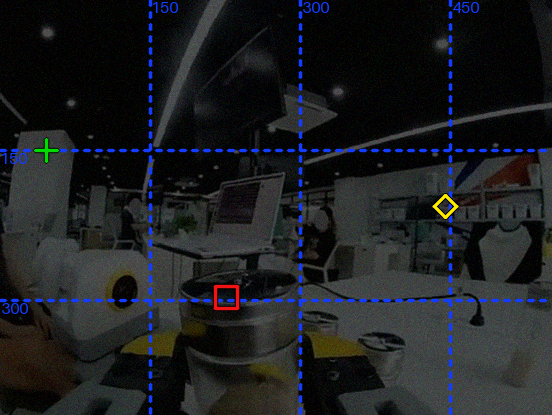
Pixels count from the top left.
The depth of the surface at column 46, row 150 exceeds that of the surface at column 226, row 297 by 2.84 meters.
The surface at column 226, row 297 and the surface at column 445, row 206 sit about 5.40 meters from each other.
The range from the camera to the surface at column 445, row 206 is 4.18 meters.
